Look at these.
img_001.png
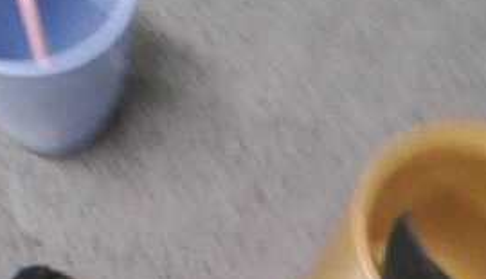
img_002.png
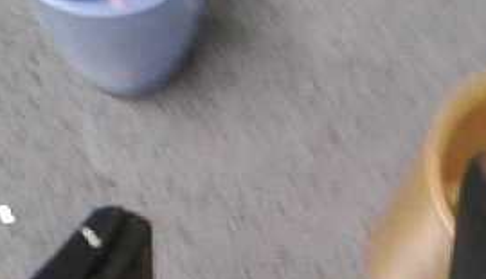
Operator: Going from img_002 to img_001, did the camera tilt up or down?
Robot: Up
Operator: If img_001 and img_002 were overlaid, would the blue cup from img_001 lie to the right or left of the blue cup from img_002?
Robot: Left
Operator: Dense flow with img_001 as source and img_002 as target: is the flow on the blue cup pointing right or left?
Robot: Right
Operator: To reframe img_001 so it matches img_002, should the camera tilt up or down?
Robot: Down
